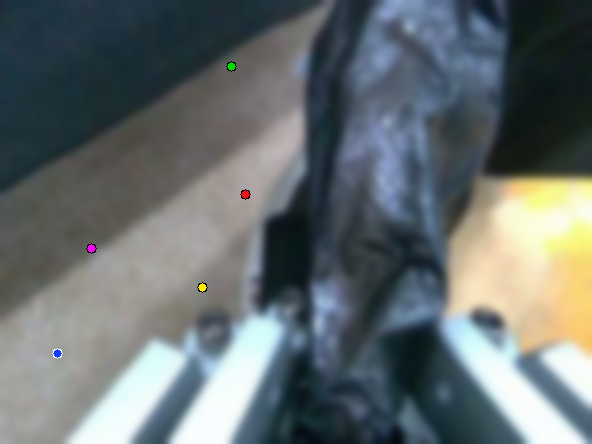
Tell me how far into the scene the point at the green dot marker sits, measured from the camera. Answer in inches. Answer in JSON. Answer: {"estimate_in": 19.1}
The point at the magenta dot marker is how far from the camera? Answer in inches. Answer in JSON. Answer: {"estimate_in": 15.0}
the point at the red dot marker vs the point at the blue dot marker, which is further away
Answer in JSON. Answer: {"estimate": "point at the red dot marker"}
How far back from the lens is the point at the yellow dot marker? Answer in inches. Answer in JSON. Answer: {"estimate_in": 16.0}
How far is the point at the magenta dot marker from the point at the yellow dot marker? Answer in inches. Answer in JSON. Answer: {"estimate_in": 4.4}
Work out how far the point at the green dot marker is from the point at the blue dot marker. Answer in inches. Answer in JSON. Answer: {"estimate_in": 11.8}
